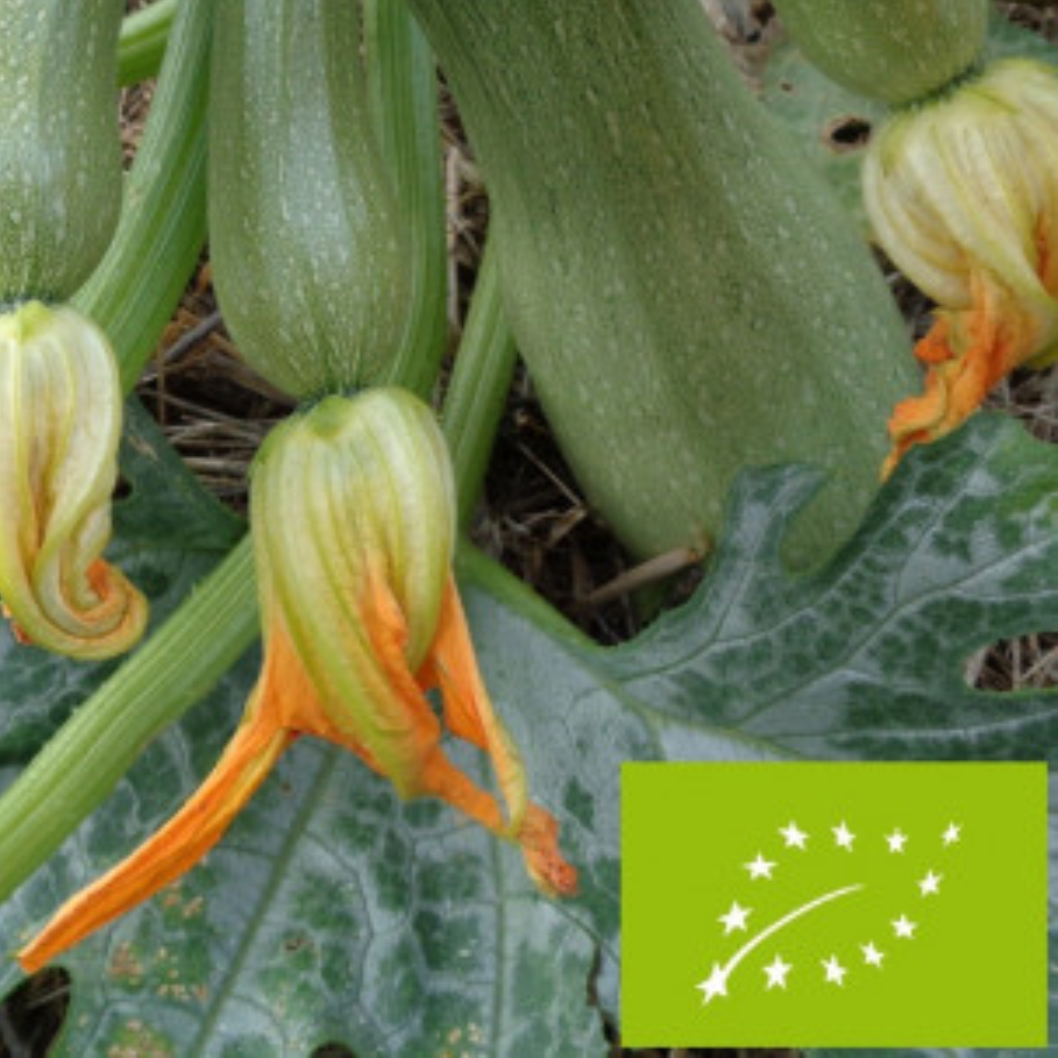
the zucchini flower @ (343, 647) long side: 13 centimeters
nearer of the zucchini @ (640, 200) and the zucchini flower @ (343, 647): The zucchini flower
